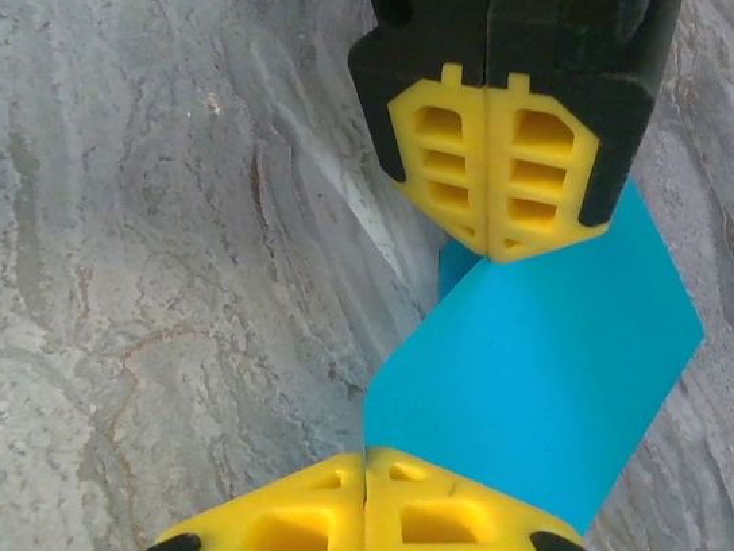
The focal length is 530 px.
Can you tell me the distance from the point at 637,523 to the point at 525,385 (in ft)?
0.27

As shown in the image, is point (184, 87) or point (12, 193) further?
point (184, 87)

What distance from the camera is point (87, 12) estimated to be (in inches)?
5.53

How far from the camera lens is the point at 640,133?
84mm

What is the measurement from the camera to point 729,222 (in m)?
0.28

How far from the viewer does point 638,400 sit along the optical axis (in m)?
0.18

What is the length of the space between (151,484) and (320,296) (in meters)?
0.06

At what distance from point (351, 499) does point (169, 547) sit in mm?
24

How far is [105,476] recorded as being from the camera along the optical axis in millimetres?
110

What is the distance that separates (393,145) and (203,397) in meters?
0.07

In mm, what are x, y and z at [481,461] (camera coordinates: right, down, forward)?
(29, 48, 135)

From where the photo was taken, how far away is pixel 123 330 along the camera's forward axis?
121 mm

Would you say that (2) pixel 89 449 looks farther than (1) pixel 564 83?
Yes

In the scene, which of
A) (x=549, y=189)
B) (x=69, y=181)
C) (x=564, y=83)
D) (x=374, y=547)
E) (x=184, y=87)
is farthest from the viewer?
(x=184, y=87)

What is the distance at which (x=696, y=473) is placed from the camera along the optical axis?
0.20 metres

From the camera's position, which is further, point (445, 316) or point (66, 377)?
point (445, 316)

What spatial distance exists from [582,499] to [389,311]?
83mm

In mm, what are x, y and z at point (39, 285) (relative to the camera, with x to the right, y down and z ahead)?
(-73, 2, 115)

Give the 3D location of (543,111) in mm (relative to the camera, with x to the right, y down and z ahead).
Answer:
(29, -27, 88)

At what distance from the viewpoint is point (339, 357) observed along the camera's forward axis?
14.6 cm

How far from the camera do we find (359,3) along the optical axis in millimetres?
194

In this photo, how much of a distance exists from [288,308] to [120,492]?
58 mm

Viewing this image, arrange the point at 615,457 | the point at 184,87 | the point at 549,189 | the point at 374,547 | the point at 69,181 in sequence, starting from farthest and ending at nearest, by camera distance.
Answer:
1. the point at 615,457
2. the point at 184,87
3. the point at 69,181
4. the point at 549,189
5. the point at 374,547
